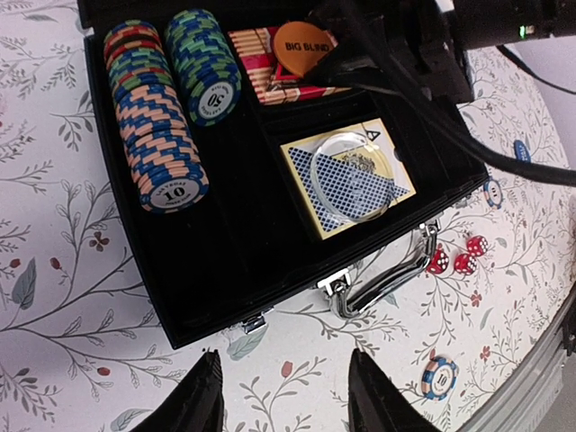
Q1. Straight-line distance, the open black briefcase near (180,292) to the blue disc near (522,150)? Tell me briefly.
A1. Approximately 466 mm.

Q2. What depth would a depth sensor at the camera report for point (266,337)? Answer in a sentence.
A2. Its depth is about 184 mm.

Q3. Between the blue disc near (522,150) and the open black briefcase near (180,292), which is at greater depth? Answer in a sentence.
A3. That would be the blue disc.

